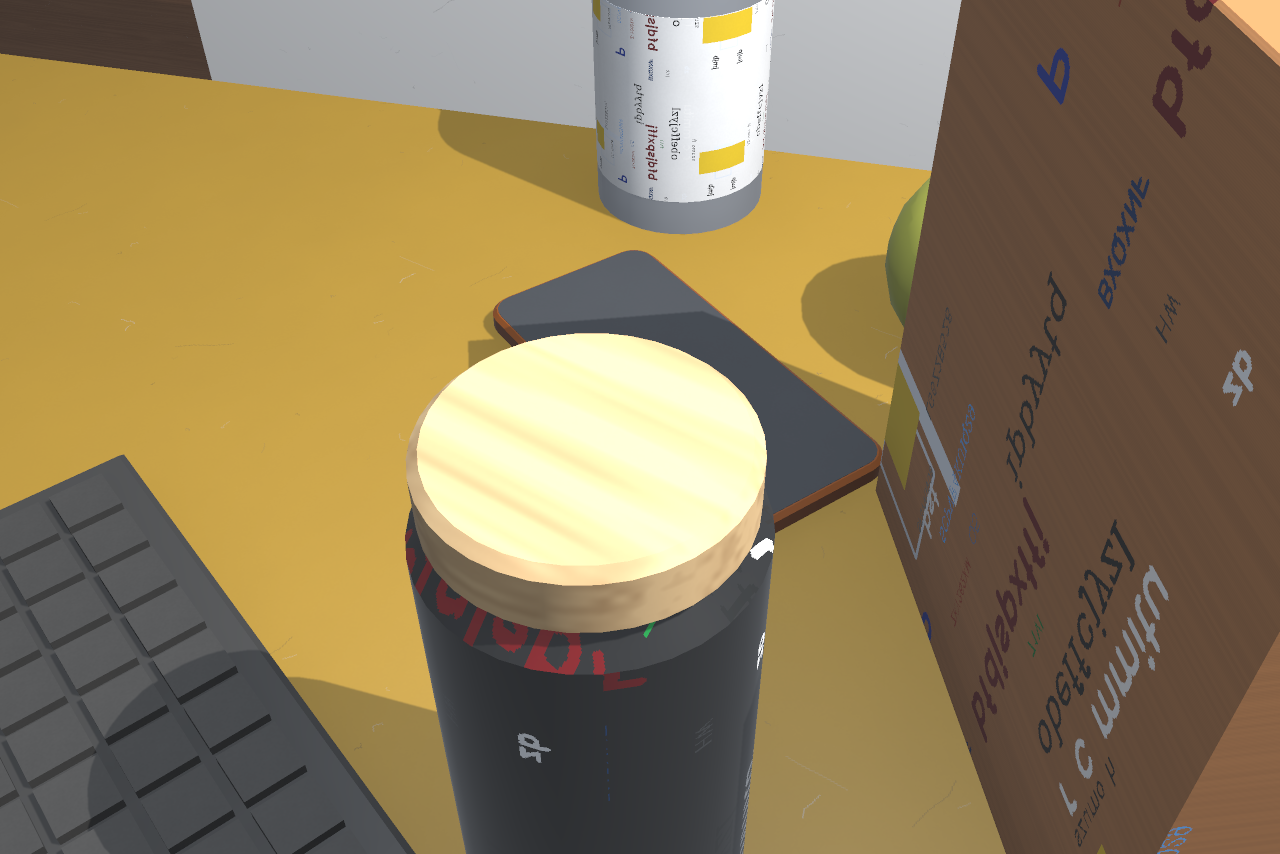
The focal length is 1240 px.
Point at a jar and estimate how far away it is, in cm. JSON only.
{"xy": [593, 595], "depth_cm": 18.0}
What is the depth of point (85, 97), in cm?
58.5
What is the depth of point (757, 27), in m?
0.452
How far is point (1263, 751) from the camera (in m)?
0.202
